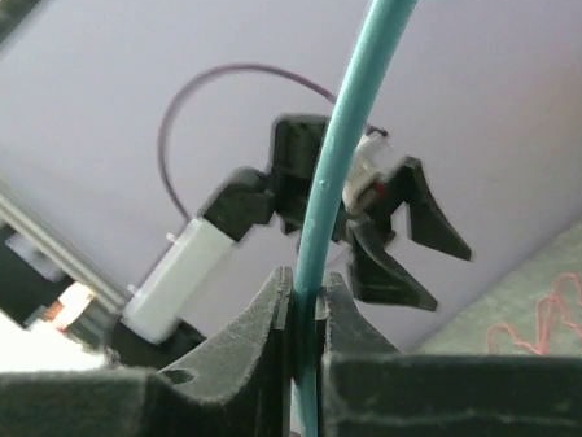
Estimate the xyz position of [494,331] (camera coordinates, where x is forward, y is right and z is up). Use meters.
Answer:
(0.799, 0.329, -0.182)

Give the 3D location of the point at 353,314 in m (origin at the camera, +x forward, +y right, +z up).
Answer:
(0.103, 0.013, -0.019)

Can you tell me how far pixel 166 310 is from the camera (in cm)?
62.6

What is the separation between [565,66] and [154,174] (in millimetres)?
718

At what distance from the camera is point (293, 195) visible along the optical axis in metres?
0.562

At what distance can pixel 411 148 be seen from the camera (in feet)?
2.828

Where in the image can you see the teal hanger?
(354, 116)

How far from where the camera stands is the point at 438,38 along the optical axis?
31.80 inches

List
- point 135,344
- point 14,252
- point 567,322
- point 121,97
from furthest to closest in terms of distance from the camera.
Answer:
point 14,252, point 121,97, point 567,322, point 135,344

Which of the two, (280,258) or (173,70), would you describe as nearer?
(173,70)

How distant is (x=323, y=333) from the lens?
0.093 meters

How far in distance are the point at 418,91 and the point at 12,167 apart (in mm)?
710

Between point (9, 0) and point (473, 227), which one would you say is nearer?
point (473, 227)

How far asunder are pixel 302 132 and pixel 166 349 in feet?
1.062

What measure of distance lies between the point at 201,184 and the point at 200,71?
0.190 m

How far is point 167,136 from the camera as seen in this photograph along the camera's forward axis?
0.882m

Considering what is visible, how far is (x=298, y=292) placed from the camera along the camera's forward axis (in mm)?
122

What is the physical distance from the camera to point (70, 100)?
2.877 ft
